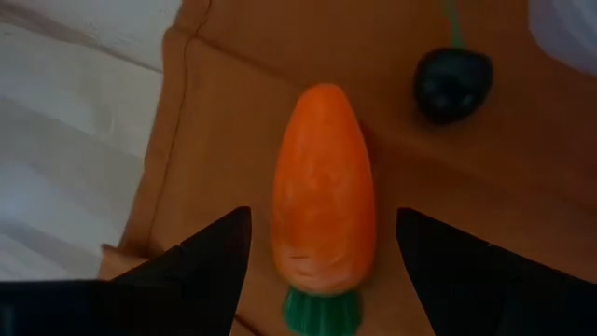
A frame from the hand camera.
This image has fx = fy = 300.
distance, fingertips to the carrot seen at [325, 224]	12 mm.
